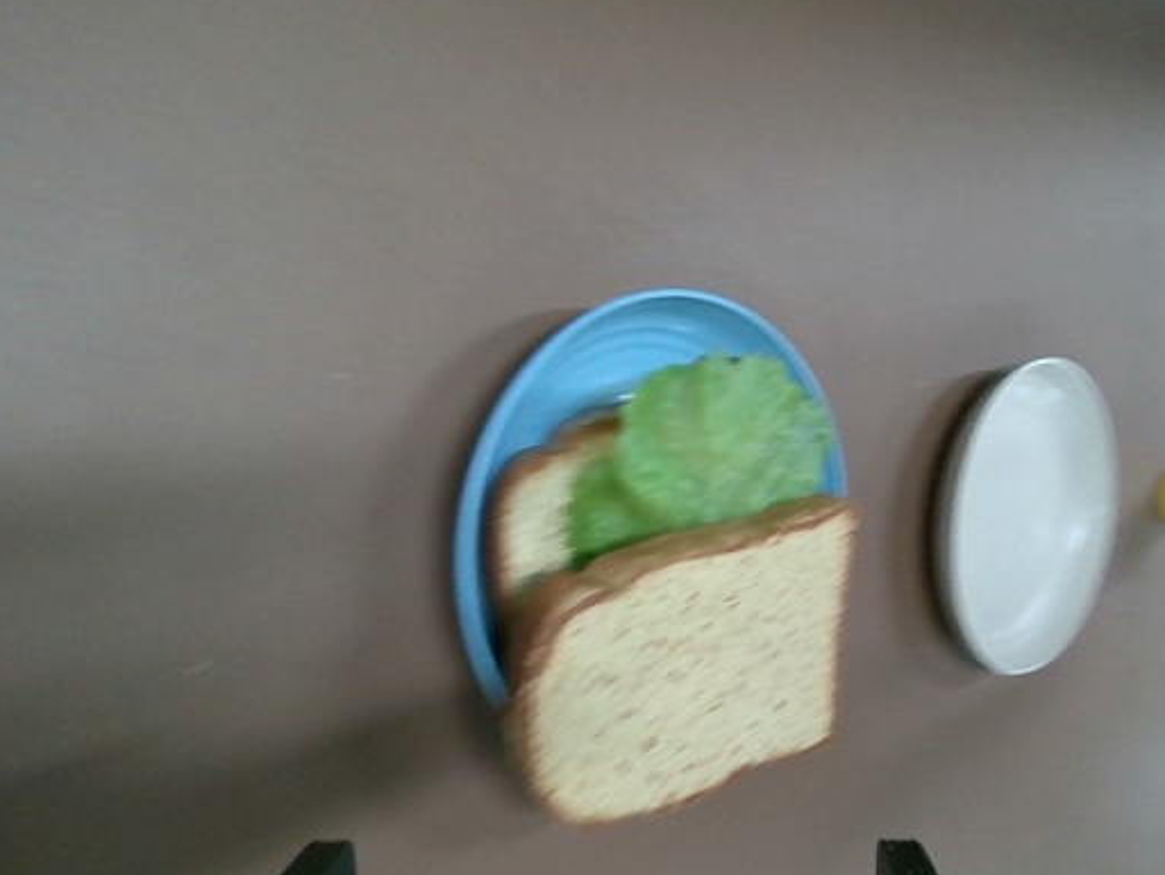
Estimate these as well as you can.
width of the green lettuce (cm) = 6.1
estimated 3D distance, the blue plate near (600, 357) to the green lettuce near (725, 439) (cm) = 5.9
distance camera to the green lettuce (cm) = 33.8
